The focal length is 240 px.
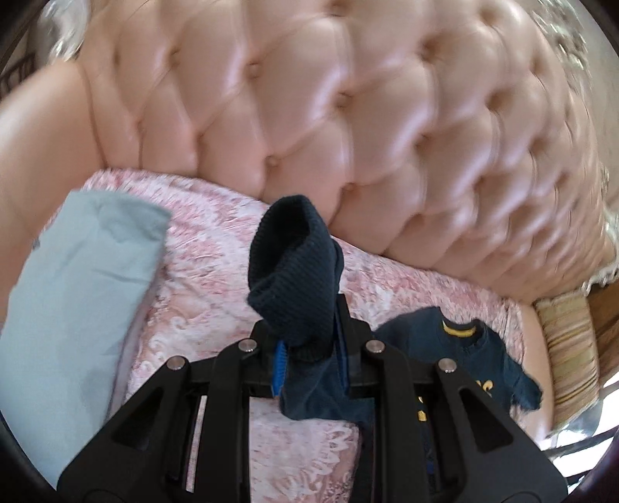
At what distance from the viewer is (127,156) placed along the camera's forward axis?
13.32 inches

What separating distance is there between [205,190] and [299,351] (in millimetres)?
351

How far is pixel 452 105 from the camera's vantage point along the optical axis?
26.4cm

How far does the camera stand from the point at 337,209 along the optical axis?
0.425 meters

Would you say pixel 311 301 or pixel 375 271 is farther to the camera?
pixel 375 271

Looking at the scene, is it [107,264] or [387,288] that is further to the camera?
[387,288]

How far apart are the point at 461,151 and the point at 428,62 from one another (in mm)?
149

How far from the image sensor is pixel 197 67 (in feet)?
0.839

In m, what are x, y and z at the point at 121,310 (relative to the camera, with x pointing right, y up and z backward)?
(-0.196, -0.067, -0.181)

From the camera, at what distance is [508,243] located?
1.372 feet

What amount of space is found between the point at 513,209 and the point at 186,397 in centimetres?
54.7

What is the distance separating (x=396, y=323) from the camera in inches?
13.28

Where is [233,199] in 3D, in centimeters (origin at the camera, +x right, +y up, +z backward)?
(-13.1, 7.5, -37.9)

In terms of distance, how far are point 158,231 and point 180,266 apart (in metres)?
0.068

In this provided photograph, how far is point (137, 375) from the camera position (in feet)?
0.575

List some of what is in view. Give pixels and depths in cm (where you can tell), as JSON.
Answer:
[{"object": "pink patterned bedspread", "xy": [217, 240], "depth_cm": 31.8}, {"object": "light blue cloth", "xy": [77, 310]}, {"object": "navy sweatshirt", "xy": [460, 348], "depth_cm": 34.6}, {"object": "pink tufted headboard", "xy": [329, 116], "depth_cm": 30.6}, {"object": "striped cushion", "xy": [569, 348]}]

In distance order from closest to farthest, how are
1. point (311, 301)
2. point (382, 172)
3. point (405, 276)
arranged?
point (311, 301) → point (382, 172) → point (405, 276)

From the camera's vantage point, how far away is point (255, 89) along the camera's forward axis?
11.25 inches
